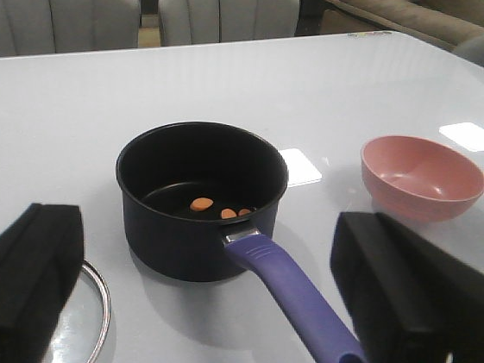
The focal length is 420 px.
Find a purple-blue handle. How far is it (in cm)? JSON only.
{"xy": [330, 341], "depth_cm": 25.5}
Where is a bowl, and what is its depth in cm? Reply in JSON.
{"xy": [419, 178], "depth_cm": 54.2}
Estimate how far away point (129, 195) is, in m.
0.377
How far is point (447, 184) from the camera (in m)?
0.515
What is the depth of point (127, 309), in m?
0.377
